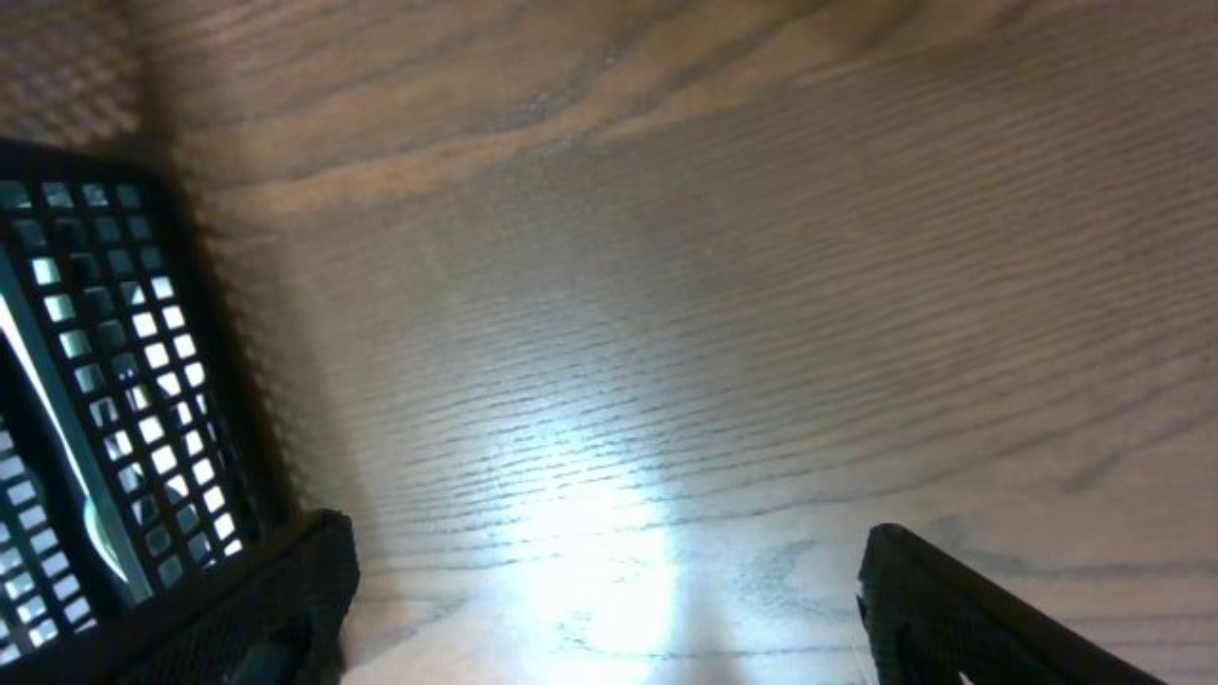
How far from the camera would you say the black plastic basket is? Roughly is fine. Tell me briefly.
Roughly 8 in from the viewpoint.
